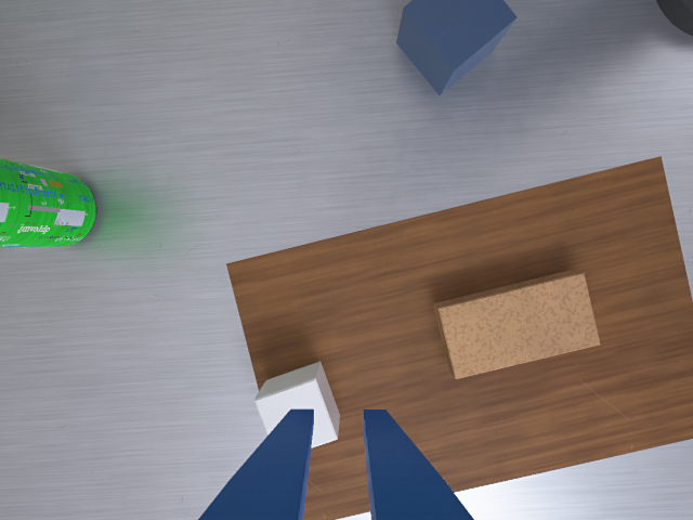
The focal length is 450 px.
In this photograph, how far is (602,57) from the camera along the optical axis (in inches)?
12.38

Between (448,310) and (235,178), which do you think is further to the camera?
(235,178)

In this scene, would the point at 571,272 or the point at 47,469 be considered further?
the point at 47,469

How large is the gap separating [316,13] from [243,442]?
31.4 cm

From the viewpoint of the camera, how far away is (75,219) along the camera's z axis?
0.300 metres

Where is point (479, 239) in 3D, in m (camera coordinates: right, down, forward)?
(0.095, -0.014, 0.321)

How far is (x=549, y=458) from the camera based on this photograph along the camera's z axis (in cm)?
32.7

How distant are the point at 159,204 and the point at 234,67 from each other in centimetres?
11.1

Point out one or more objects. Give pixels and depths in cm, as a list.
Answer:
- cube [300,394]: 28.6 cm
- block [452,36]: 26.9 cm
- box [517,324]: 30.2 cm

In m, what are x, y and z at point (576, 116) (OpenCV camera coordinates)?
(0.162, -0.101, 0.317)

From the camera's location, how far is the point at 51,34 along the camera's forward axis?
32.2 cm

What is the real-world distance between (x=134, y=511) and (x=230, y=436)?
0.093 metres

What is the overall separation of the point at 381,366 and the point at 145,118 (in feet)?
0.810

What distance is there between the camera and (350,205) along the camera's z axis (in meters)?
0.323

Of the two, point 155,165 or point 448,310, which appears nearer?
point 448,310

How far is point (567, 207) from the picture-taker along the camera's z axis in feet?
1.046

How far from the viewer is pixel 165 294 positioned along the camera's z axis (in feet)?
1.078

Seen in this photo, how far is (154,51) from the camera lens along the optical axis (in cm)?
32.1
